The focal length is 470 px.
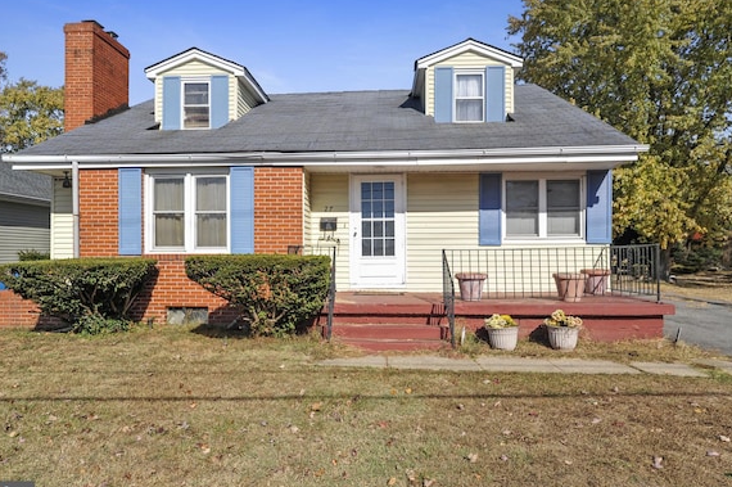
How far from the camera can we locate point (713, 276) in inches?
964

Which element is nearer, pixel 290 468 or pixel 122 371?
pixel 290 468

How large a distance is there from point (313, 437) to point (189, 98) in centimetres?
822

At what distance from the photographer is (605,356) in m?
6.53

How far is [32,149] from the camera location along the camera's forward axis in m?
8.54

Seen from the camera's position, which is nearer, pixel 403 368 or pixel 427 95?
pixel 403 368

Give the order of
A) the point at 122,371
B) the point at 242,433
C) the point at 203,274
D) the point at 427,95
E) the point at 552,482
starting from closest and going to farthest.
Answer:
1. the point at 552,482
2. the point at 242,433
3. the point at 122,371
4. the point at 203,274
5. the point at 427,95

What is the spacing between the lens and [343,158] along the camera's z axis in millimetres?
8160

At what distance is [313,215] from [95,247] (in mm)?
4026

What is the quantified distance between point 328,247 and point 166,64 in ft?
16.7

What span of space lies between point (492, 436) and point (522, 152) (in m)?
5.40

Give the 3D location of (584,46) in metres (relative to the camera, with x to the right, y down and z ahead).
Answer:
(8.23, -7.39, 17.71)

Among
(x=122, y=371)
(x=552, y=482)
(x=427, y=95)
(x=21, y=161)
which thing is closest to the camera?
(x=552, y=482)

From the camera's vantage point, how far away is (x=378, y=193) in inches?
362

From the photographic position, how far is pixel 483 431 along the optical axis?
3956 millimetres

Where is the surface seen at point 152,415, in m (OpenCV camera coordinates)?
(-1.93, 1.55, 4.22)

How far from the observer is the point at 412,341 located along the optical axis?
22.6 ft

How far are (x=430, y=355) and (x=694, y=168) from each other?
1610 cm

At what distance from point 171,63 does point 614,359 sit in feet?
31.4

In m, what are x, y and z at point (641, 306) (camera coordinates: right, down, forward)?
(4.17, 0.95, 7.22)

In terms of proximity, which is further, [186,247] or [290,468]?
[186,247]

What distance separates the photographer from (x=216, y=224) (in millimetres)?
8530

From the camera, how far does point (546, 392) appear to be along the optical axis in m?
4.96
